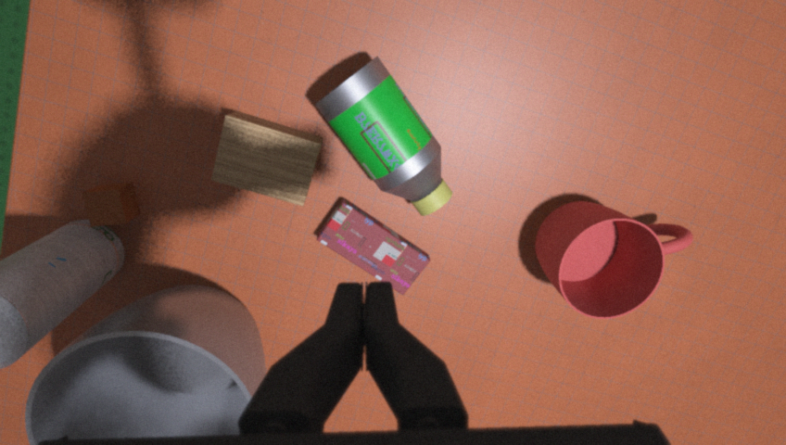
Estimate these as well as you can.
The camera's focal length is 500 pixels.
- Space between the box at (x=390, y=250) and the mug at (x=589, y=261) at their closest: 3.5 in
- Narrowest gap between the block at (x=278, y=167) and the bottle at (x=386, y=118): 0.5 in
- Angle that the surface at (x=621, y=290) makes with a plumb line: 2 deg
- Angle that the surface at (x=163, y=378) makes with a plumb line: 89 deg
